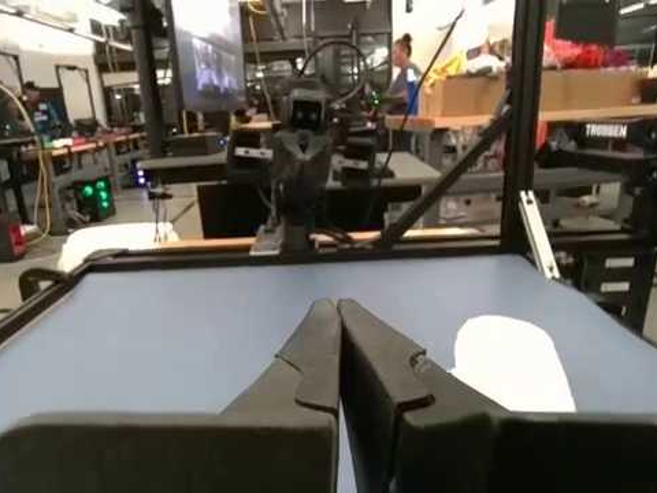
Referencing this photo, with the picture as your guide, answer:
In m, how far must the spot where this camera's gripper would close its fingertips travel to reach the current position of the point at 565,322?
0.527

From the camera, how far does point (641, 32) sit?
13.105 ft

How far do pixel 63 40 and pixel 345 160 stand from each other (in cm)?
564.1

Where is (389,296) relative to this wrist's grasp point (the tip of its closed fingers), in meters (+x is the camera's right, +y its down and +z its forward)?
(0.084, 0.051, 0.532)

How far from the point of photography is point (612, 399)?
0.408m

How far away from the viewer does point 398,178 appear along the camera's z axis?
1.192 m

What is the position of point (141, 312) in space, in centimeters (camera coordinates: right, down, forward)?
(-27.3, 9.7, 62.7)

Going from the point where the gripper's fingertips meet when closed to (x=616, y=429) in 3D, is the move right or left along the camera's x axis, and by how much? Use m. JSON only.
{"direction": "right", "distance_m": 0.021}

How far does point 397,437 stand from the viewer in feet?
0.205

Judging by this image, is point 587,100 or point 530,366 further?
point 587,100

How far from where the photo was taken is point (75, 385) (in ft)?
1.485

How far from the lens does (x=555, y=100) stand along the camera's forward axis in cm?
247.2

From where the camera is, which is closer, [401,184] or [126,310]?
[126,310]

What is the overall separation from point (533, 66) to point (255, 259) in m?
0.550

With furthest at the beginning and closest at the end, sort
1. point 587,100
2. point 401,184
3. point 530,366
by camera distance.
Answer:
point 587,100 → point 401,184 → point 530,366

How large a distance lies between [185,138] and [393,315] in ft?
2.939

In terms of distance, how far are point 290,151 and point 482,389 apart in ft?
1.169

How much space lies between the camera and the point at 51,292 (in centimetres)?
67.5

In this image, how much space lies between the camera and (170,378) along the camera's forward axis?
1.516 ft

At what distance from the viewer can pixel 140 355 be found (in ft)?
1.679

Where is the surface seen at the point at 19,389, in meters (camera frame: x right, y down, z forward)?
(-0.333, 0.155, 0.450)

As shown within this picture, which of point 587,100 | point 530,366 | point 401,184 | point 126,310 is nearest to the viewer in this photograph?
point 530,366

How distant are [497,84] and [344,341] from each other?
2636 mm

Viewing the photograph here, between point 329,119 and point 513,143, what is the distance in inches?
13.28

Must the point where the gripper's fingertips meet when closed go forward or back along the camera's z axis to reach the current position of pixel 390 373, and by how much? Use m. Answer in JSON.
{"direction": "back", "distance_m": 0.040}

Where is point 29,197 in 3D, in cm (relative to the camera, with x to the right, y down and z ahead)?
(-312.0, -50.8, 438.1)

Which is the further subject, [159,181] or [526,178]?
[159,181]
